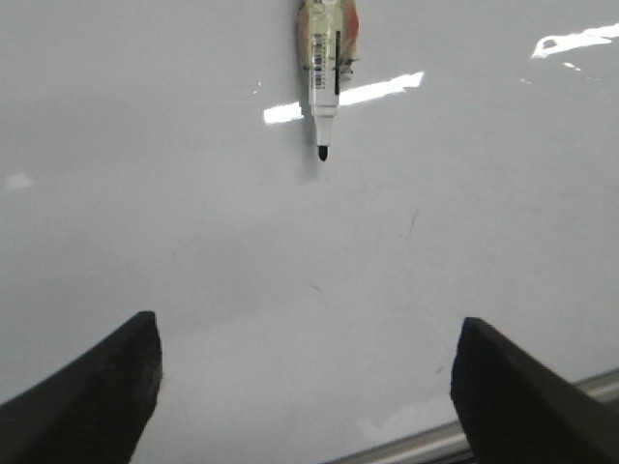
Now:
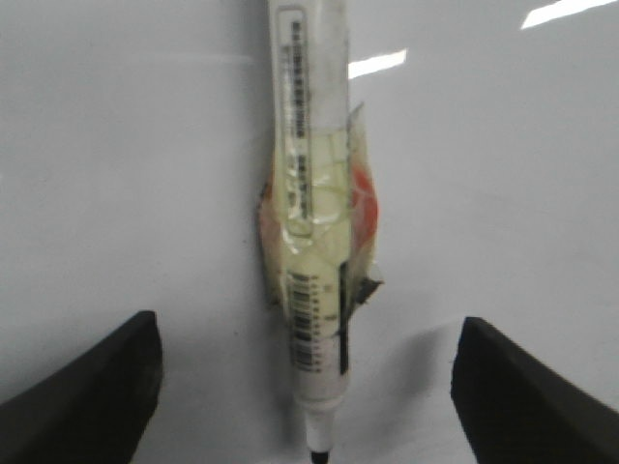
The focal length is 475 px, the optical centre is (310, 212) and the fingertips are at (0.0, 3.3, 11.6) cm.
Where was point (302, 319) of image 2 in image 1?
[317, 59]
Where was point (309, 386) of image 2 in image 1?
[319, 97]
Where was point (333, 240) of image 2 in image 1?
[333, 16]
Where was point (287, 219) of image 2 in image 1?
[312, 7]
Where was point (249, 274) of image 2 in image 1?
[290, 61]
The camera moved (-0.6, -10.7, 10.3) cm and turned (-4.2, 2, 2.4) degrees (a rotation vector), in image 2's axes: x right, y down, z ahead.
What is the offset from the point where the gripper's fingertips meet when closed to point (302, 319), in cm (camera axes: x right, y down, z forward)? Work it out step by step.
Same point in image 1: (317, 59)
Lens distortion: small
With the camera's turn undone = (317, 59) rotated by (4.2, -2, -2.4) degrees = (293, 20)
Parallax in y = 20 - 319 = -299 px
Pixels from centre = 20 - 212 = -192 px
Depth = (focal length × move down - pixels from centre × move ahead) / parallax = (475 × (-10.7) - (-192) × 10.3) / (-299) = (-5082.5 - (-1977.6)) / (-299) = -3104.9 / (-299) = 10.4 cm
Right of the camera = (x - centre x) × depth / focal length = (302 - 310) × 10.4 / 475 = -0.2 cm
Down from the camera = (y - centre y) × depth / focal length = (319 - 212) × 10.4 / 475 = 2.3 cm
Offset = (right, down, depth) - fingertips = (-0.2, 2.3, 10.4) - (0.0, 3.3, 11.6) = (-0.2, -1.0, -1.2) cm
Between the fingers? maybe
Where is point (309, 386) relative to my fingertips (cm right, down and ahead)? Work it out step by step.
Same point in image 1: (319, 97)
Lens distortion: small
With the camera's turn undone = (319, 97) rotated by (4.2, -2, -2.4) degrees = (297, 59)
Parallax in y = 59 - 386 = -327 px
Pixels from centre = 59 - 212 = -153 px
Depth = (focal length × move down - pixels from centre × move ahead) / parallax = (475 × (-10.7) - (-153) × 10.3) / (-327) = (-5082.5 - (-1575.9)) / (-327) = -3506.6 / (-327) = 10.7 cm
Right of the camera = (x - centre x) × depth / focal length = (309 - 310) × 10.7 / 475 = 0.0 cm
Down from the camera = (y - centre y) × depth / focal length = (386 - 212) × 10.7 / 475 = 3.9 cm
Offset = (right, down, depth) - fingertips = (0.0, 3.9, 10.7) - (0.0, 3.3, 11.6) = (0.0, 0.6, -0.9) cm
Between the fingers? yes
